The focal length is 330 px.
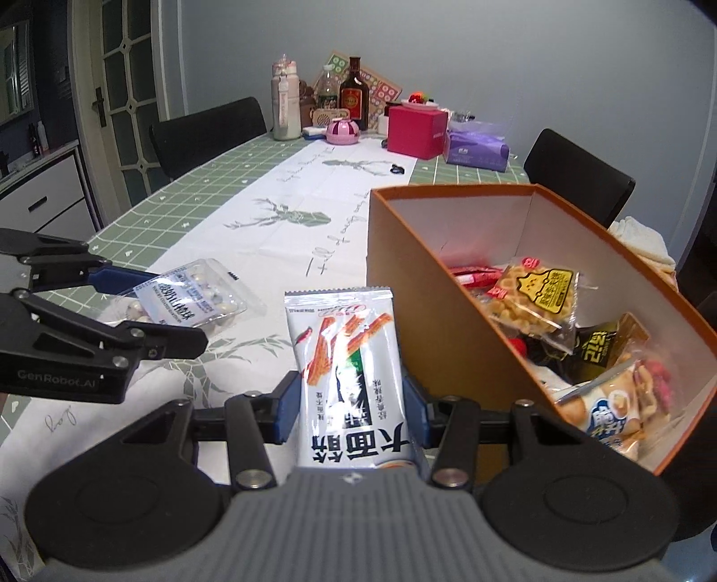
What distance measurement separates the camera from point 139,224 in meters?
0.490

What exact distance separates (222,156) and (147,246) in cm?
45.6

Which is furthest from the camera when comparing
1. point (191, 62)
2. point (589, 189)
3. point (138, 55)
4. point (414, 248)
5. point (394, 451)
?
point (138, 55)

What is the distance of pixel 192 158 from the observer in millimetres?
768

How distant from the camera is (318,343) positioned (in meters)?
0.155

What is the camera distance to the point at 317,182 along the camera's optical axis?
60.1 cm

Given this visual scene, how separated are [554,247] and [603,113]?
34.77 inches

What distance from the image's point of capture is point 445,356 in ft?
0.685

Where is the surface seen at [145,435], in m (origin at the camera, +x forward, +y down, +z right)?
(0.070, 0.034, -0.054)

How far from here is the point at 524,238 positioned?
37.6 centimetres

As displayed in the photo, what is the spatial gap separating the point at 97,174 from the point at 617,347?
90.36 inches

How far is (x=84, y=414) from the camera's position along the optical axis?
0.219 metres

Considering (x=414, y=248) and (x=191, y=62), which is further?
(x=191, y=62)

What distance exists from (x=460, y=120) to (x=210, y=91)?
0.937m

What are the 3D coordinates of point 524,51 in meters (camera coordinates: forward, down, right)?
(0.703, -0.757, 0.513)

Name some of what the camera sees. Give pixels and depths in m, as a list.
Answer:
- orange box (417, 287): 0.231 m

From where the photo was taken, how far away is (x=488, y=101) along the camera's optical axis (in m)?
0.848

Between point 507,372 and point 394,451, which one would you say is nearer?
point 394,451
